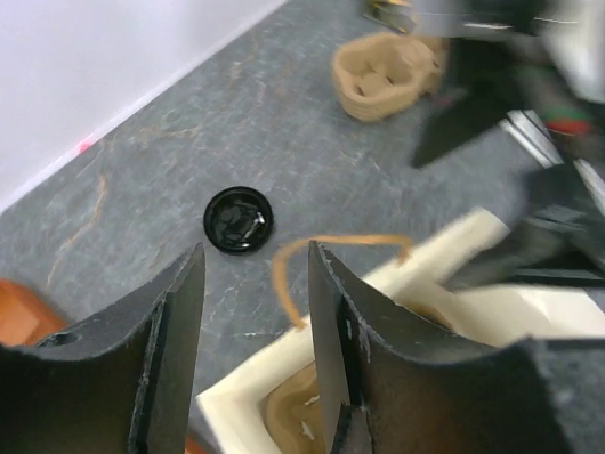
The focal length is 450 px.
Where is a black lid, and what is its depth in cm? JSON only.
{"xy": [239, 216], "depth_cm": 59.0}
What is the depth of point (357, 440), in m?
0.075
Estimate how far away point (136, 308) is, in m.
0.092
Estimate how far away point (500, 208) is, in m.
0.557
